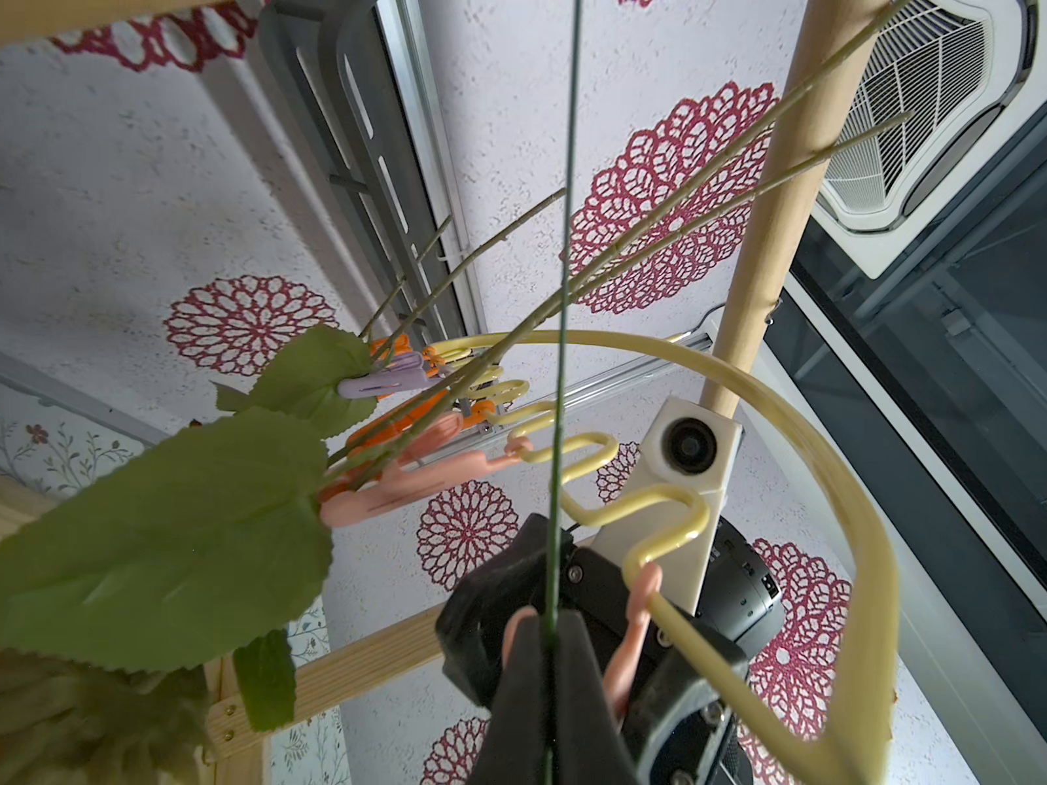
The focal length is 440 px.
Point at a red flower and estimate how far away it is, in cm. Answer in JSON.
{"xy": [234, 320], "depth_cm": 49.2}
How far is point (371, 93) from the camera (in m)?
0.314
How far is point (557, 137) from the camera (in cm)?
46.1
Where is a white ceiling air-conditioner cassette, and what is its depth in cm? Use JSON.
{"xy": [993, 50], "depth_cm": 130.6}
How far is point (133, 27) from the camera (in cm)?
28.0
